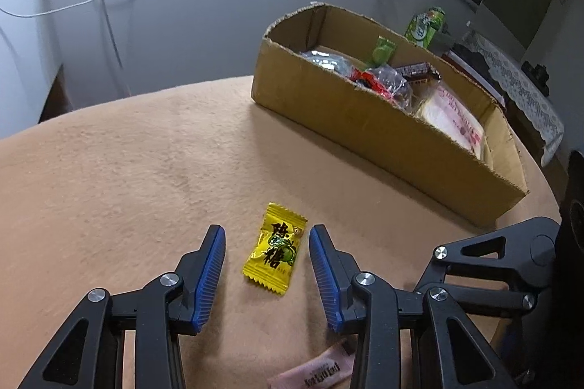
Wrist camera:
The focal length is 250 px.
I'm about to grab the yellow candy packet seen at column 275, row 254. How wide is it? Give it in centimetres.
About 2.3 centimetres, judging by the image.
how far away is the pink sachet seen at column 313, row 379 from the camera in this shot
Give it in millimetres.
Close to 94 millimetres.
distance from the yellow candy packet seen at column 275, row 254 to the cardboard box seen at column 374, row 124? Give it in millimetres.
Roughly 106 millimetres in a straight line.
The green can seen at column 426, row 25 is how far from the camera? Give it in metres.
0.661 metres or so.
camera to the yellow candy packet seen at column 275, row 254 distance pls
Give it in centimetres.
It's about 12.9 centimetres away.
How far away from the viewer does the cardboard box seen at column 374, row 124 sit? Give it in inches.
About 6.2 inches.
